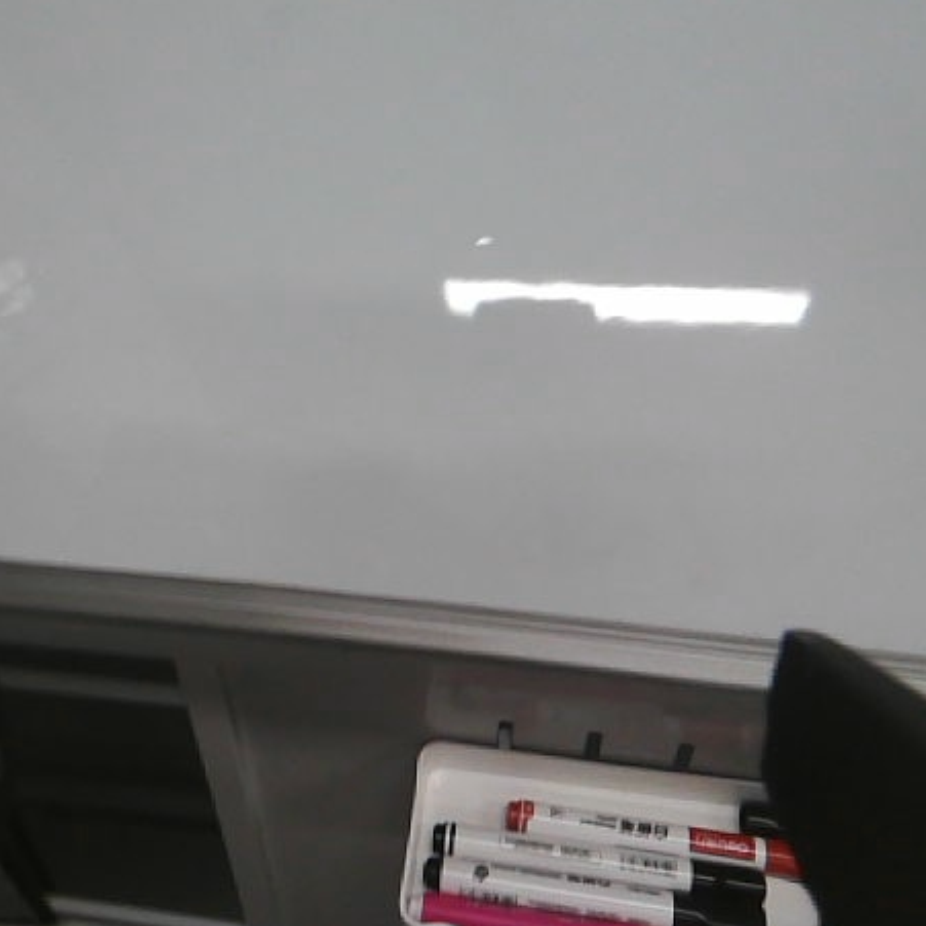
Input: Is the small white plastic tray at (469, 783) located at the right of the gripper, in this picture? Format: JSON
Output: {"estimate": true}
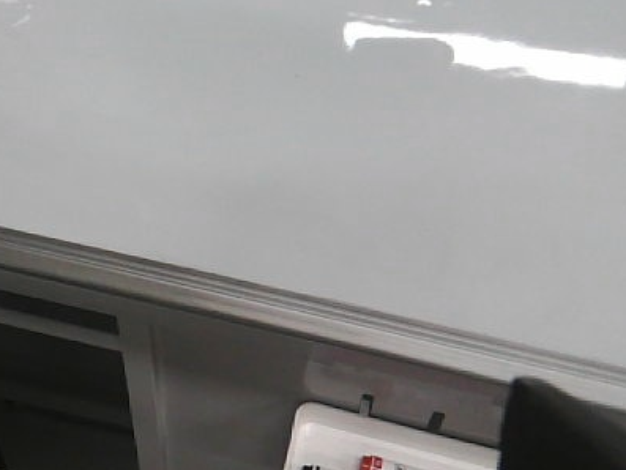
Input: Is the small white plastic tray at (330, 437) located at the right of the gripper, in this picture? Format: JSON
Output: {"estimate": true}
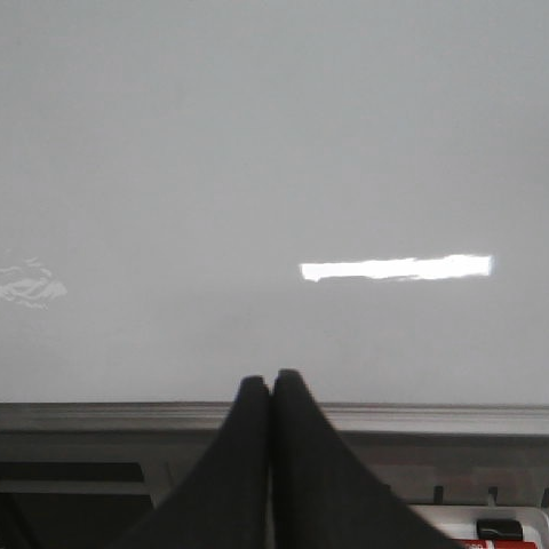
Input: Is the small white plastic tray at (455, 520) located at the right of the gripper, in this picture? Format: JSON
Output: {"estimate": true}
